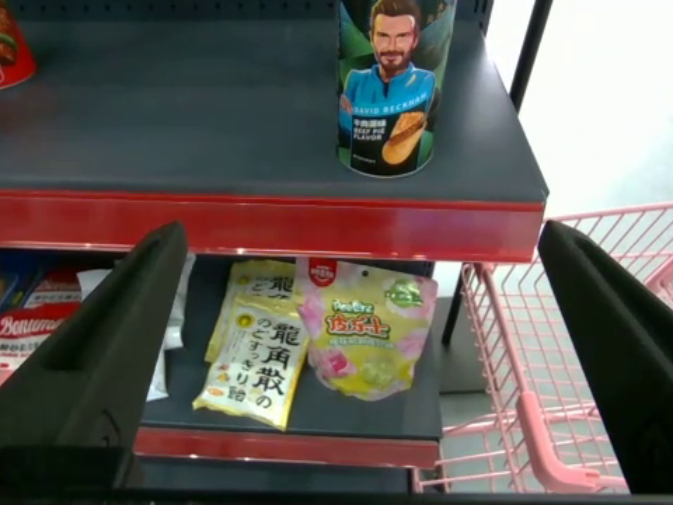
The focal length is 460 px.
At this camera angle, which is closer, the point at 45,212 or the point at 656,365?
the point at 656,365

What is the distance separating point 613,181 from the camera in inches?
75.59

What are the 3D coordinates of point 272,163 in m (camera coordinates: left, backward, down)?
(0.043, -0.312, -0.060)

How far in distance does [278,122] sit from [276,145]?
33 millimetres

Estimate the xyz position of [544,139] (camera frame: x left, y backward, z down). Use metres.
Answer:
(-0.934, -2.108, -0.507)

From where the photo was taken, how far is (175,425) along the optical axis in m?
0.62

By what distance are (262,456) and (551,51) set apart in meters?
2.73

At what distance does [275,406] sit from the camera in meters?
0.62

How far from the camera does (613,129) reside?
2150mm

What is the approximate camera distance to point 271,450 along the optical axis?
0.63 meters

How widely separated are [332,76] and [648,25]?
319.1 cm

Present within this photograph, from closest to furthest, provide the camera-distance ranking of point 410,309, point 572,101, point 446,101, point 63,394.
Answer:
1. point 63,394
2. point 446,101
3. point 410,309
4. point 572,101

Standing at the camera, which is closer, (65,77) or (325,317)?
(65,77)

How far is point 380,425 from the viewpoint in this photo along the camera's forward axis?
0.62m

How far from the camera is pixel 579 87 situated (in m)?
2.37

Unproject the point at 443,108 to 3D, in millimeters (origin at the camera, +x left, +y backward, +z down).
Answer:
(-82, -359, -110)

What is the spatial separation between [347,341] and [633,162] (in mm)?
1946

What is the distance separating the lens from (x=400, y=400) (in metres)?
0.64

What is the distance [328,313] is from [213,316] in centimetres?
24.9

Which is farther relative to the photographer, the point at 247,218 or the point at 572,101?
the point at 572,101

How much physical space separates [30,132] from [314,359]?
42.9cm

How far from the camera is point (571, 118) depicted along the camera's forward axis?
2.21 metres

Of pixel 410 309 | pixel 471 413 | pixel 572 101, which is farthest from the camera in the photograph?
pixel 572 101
